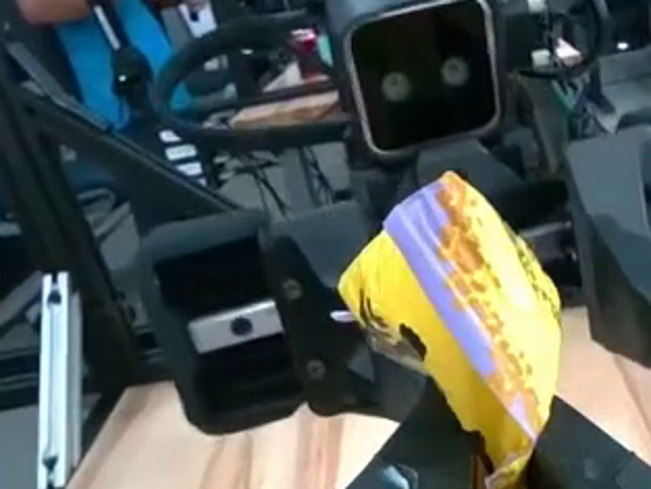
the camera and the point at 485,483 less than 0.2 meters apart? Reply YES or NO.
YES
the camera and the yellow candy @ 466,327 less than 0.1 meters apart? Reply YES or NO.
YES
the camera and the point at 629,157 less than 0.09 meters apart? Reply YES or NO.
NO
